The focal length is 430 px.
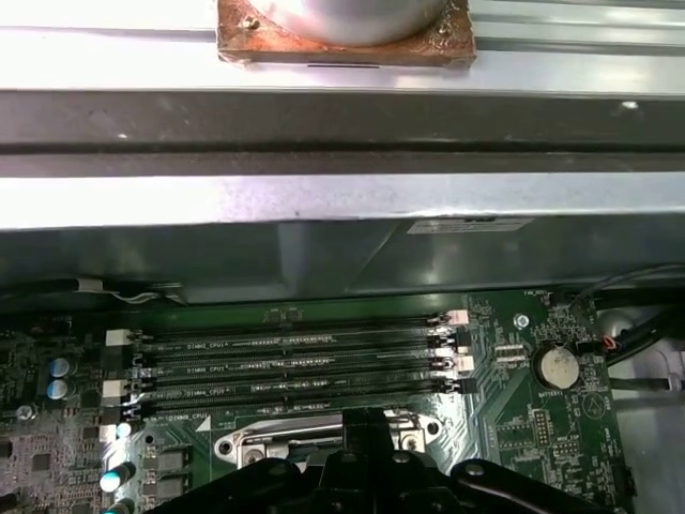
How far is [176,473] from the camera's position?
0.177m

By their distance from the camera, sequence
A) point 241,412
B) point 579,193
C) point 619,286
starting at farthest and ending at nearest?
point 619,286
point 241,412
point 579,193

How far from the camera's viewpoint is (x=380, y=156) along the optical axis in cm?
6.0

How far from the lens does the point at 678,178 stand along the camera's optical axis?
6.6cm

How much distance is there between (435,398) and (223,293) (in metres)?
0.109

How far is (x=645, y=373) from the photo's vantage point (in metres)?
0.234

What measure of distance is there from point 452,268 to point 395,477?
0.081 meters

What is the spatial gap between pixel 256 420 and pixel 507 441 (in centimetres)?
11.9

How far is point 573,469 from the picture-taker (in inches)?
7.94

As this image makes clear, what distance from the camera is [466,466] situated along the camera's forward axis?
10.8 cm

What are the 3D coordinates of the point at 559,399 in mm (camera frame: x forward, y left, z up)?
(208, -108, -68)

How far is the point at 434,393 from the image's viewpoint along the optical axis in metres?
0.201

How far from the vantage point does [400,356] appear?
0.201 meters

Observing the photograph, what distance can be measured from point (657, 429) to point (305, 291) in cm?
20.6

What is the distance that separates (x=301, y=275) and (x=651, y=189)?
0.358 ft

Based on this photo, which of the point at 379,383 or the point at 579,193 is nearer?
the point at 579,193

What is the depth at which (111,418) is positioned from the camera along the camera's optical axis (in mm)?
165

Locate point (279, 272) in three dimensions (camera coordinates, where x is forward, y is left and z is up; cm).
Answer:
(14.7, 2.1, -0.4)

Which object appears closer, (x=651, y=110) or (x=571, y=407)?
(x=651, y=110)

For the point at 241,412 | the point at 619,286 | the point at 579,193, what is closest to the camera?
the point at 579,193

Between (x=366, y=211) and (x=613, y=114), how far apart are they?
0.138 ft

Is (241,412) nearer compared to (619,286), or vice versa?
(241,412)

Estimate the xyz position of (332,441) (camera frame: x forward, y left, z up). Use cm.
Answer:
(18.5, 0.4, -7.9)
